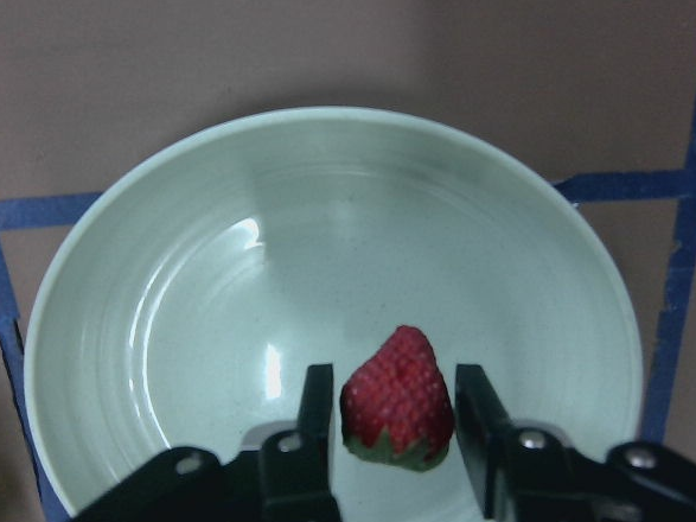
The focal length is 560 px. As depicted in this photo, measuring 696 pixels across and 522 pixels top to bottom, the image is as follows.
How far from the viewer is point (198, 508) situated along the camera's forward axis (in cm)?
10.0

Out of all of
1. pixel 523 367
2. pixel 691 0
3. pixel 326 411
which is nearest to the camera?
pixel 326 411

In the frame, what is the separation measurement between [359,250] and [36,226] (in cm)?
10.7

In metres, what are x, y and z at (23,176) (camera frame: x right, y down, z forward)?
(-0.104, -0.027, 0.178)

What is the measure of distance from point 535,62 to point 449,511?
0.536 ft

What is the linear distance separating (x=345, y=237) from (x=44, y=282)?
91mm

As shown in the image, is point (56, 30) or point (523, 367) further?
point (523, 367)

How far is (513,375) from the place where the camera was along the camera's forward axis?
19.5 cm

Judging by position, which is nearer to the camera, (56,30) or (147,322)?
(56,30)

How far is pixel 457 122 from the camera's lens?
0.173 metres

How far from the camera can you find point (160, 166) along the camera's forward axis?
6.18 inches

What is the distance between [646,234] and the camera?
0.607 ft

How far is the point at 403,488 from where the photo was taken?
0.210m

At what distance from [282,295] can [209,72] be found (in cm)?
7.4

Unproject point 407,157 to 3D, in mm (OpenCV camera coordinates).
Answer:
(17, -30, 160)

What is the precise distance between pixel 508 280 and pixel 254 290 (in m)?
0.084

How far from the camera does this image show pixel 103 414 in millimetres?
194

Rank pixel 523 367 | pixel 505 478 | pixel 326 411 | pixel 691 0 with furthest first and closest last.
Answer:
pixel 523 367 > pixel 691 0 > pixel 326 411 > pixel 505 478

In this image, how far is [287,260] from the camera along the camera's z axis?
0.183 meters

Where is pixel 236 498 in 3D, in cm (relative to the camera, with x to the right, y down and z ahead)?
(-2.0, 4.4, 10.2)

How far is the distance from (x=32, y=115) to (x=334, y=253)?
10.3 centimetres

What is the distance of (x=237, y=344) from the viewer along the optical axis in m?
0.193

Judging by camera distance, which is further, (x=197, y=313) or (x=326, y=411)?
(x=197, y=313)
